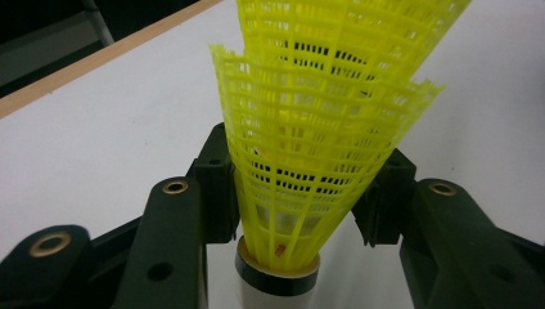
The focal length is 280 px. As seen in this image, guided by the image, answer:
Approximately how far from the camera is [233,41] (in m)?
0.346

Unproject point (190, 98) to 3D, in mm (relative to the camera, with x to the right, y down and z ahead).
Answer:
(-75, -51, 258)

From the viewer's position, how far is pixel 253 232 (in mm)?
85

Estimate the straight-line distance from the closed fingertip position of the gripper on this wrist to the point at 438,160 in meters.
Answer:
0.119

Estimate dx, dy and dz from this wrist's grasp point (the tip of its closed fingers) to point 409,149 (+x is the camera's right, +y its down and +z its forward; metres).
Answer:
(0.083, -0.009, 0.076)

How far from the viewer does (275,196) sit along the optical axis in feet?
0.248

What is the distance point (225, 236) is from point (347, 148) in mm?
47

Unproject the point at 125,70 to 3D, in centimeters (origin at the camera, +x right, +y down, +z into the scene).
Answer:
(-16.6, -9.5, 31.4)

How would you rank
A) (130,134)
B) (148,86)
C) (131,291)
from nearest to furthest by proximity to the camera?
(131,291)
(130,134)
(148,86)

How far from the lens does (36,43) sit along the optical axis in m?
1.309

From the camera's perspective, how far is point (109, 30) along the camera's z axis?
61.21 inches

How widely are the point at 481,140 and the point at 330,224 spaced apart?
0.168 metres

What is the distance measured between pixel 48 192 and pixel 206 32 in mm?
276

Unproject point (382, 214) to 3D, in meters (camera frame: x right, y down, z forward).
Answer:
(0.034, 0.019, 0.086)

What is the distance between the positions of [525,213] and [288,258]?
145 mm

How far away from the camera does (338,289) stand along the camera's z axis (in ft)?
0.421

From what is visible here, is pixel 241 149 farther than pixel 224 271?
No

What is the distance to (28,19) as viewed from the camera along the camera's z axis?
4.163ft

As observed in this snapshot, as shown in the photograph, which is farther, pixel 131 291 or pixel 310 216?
pixel 310 216

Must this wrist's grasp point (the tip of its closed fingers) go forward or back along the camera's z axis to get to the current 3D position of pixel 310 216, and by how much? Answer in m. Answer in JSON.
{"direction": "back", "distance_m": 0.034}

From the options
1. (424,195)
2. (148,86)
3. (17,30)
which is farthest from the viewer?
(17,30)

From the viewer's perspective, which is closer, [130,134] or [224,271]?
[224,271]

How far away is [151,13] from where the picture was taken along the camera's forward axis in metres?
1.833

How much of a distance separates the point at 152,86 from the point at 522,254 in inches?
11.62

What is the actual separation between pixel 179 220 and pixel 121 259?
0.018 meters

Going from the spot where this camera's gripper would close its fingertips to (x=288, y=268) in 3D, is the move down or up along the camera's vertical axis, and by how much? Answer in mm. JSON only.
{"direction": "down", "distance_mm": 29}

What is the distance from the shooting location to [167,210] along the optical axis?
67 mm
